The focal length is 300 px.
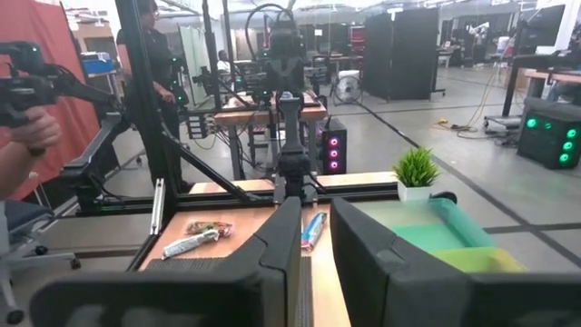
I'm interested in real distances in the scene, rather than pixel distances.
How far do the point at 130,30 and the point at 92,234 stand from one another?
2.042 meters

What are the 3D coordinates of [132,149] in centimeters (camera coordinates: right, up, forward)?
(-202.5, 17.1, 374.5)

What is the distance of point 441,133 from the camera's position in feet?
12.918

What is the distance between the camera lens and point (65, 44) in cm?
256.9

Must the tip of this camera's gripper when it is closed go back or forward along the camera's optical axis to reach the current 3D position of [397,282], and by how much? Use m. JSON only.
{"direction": "back", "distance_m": 0.055}

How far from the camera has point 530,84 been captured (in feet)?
11.000

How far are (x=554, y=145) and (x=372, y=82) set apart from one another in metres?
3.216

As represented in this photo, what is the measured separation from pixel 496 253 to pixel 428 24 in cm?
517.7

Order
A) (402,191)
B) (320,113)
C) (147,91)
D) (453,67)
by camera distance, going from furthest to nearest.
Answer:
1. (453,67)
2. (320,113)
3. (402,191)
4. (147,91)

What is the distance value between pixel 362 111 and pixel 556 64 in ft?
8.561

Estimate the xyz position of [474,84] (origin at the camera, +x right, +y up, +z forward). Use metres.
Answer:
(3.450, 1.486, 5.523)

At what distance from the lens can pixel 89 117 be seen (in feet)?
9.375

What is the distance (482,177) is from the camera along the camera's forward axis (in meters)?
2.722

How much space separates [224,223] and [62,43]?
281.1cm

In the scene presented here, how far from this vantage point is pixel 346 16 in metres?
5.196

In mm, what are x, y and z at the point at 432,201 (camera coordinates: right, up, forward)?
(348, -95, 725)

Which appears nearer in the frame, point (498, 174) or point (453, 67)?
point (498, 174)

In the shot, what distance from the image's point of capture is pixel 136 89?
70.5 cm

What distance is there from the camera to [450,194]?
74.3 cm

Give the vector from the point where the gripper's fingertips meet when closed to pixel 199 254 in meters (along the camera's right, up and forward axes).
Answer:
(-0.217, -0.187, 0.549)

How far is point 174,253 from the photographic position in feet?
2.157

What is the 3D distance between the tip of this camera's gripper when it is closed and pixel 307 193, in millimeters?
721

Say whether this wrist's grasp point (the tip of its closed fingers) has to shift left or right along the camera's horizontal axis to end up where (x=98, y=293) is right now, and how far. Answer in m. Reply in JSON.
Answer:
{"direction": "left", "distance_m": 0.033}

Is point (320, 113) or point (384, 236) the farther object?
point (320, 113)

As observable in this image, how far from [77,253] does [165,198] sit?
166.5 centimetres

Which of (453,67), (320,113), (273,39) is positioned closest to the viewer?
(273,39)

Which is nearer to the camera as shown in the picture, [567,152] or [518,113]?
[567,152]
